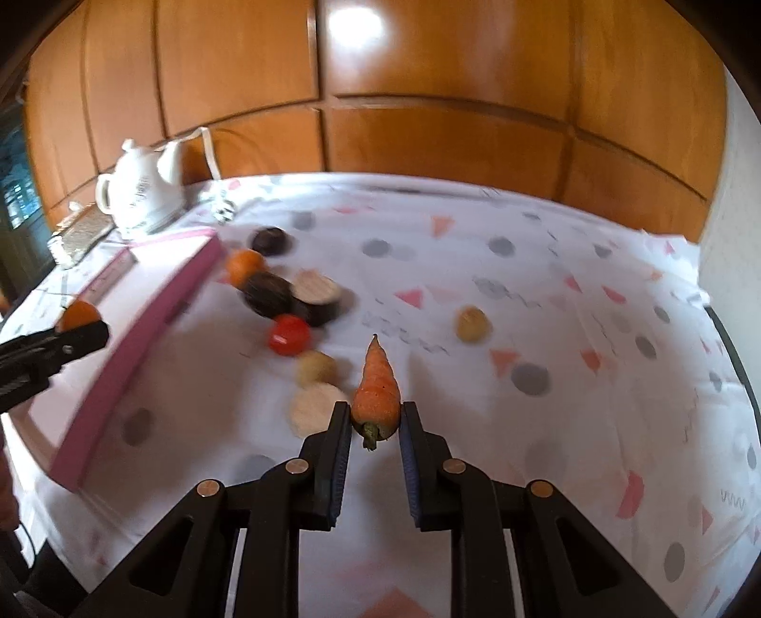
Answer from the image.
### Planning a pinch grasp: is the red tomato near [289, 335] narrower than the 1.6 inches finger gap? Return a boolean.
True

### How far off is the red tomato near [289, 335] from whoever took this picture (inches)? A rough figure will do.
8

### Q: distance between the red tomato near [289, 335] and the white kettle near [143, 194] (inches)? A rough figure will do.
17

